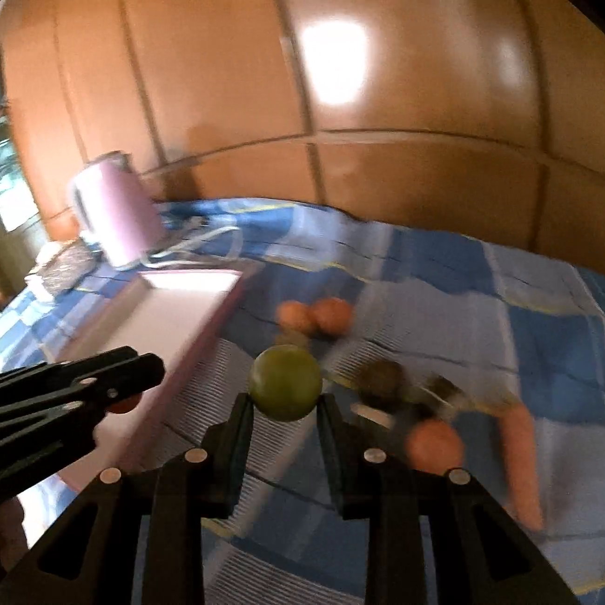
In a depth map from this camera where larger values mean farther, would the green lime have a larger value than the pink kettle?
no
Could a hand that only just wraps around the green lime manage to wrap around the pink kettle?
no
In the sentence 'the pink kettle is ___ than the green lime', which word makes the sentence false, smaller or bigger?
smaller
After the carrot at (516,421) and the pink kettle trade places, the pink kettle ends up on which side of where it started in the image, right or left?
right
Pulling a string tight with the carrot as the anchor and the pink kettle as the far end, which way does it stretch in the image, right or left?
left
